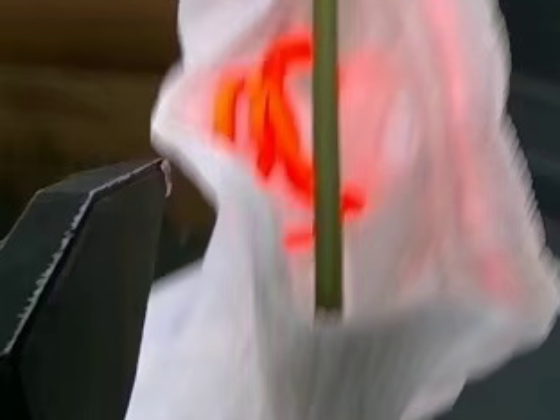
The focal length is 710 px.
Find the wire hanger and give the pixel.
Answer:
(323, 24)

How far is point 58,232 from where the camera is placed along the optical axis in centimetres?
7.3

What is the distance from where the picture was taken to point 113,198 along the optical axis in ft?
0.27

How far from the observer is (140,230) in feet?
0.31

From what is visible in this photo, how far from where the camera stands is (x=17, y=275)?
6.8cm

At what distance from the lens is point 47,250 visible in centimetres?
7.1
